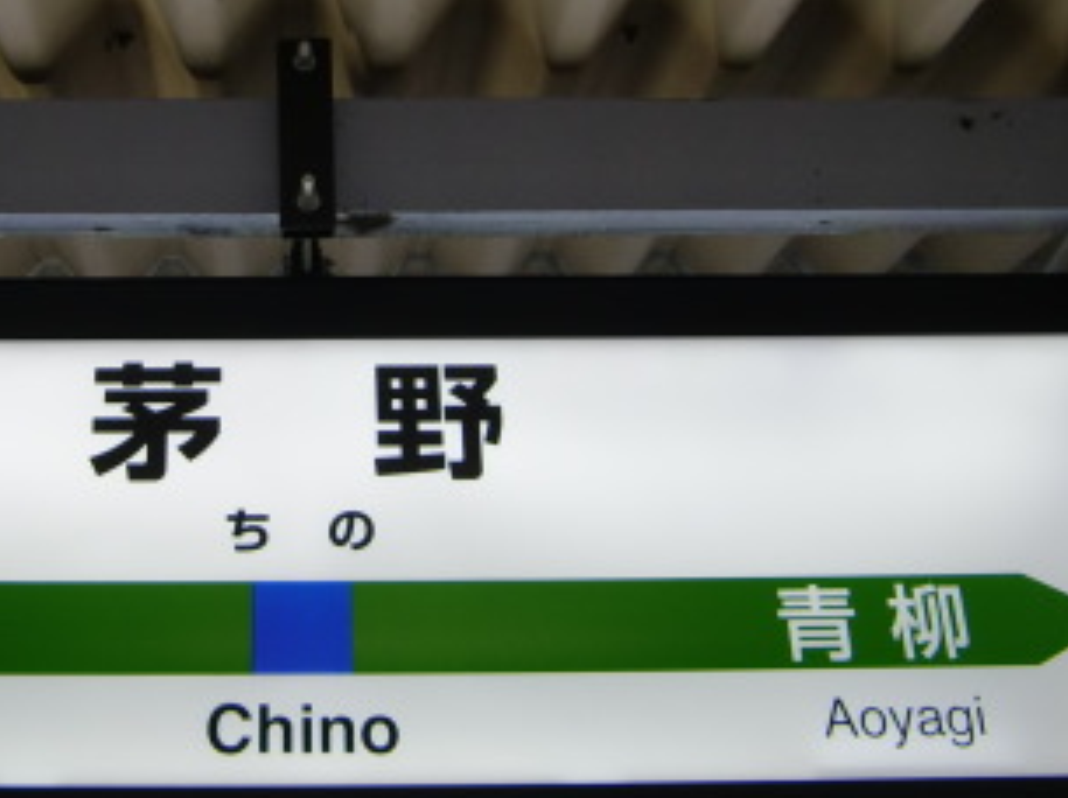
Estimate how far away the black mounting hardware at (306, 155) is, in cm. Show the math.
Edges: (303, 36), (309, 276)
Real size: about 26.3 cm
Size in the image = sqrt((309 - 303)^2 + (276 - 36)^2) = 240 px
Focal length: about 1810 px
Depth = focal length * real size / size in the image = 1810 * 26.3 / 240 = 198.3 cm
